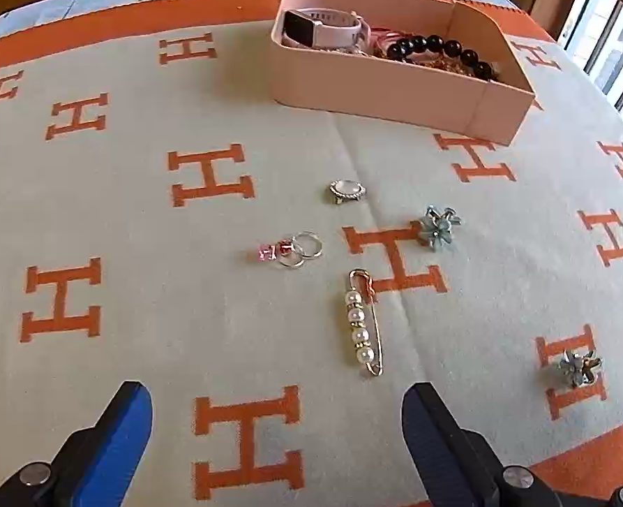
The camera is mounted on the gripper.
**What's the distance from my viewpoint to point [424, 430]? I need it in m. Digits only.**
0.099

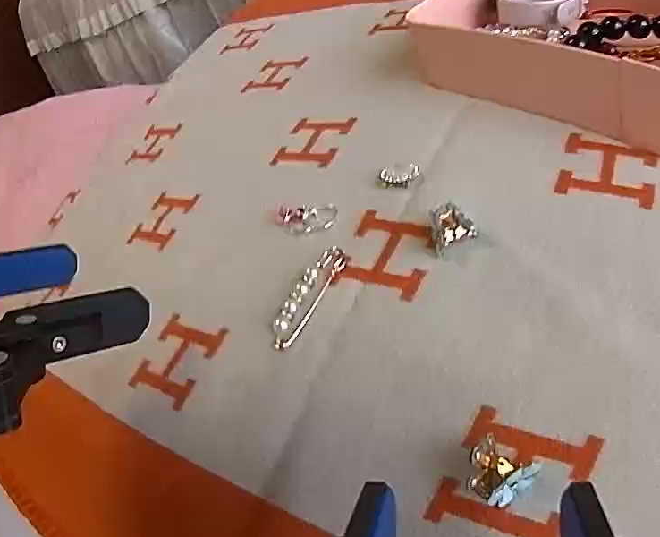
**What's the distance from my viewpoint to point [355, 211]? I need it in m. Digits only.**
0.274

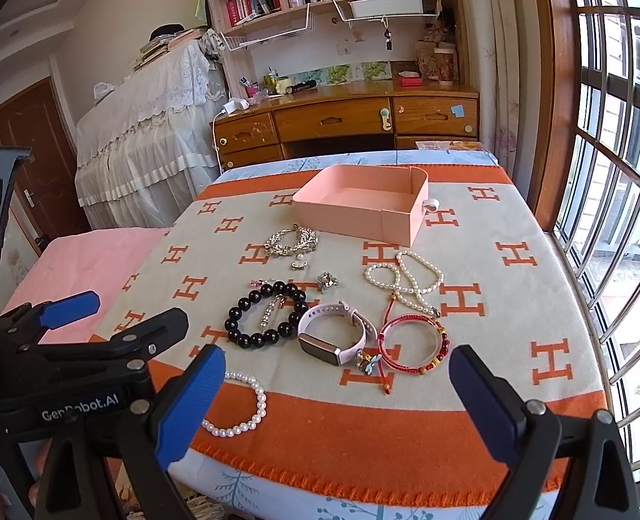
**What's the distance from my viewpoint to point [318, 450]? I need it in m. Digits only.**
0.187

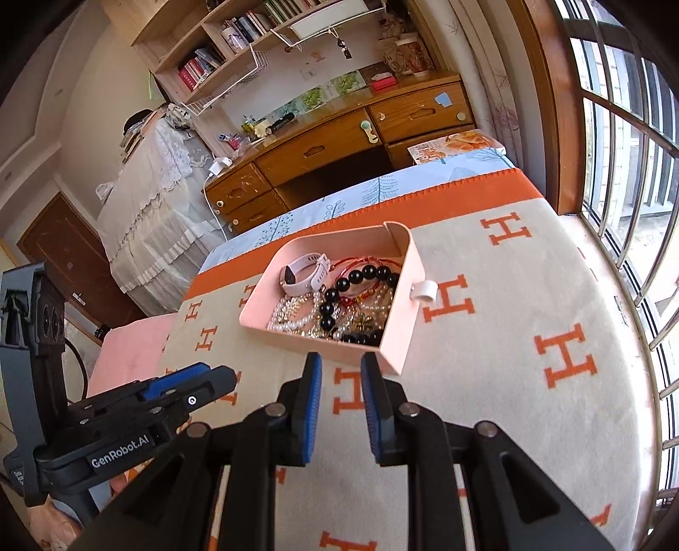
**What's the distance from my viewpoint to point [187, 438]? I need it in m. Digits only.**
0.060

